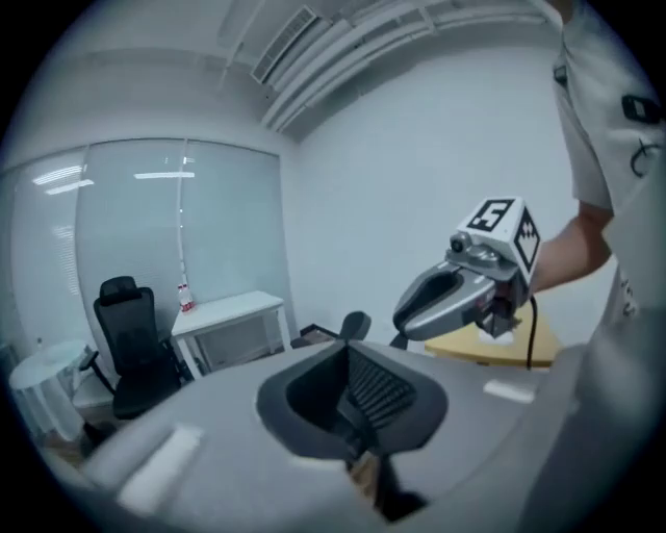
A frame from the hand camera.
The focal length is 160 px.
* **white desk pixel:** x=229, y=311
